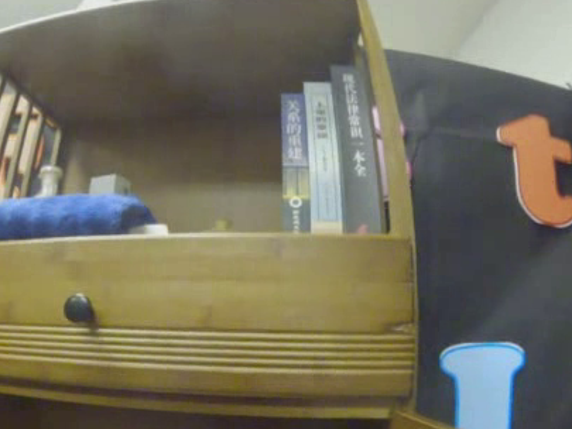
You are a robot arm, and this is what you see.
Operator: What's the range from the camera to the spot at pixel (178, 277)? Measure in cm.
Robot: roughly 30.5 cm
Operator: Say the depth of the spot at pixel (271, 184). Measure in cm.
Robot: roughly 72.8 cm
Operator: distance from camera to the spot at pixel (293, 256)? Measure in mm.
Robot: roughly 319 mm
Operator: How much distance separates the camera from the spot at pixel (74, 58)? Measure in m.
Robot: roughly 0.612 m
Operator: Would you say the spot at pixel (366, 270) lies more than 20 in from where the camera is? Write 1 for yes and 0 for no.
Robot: 0
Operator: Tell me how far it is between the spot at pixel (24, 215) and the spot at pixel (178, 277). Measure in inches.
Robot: roughly 6.7 in
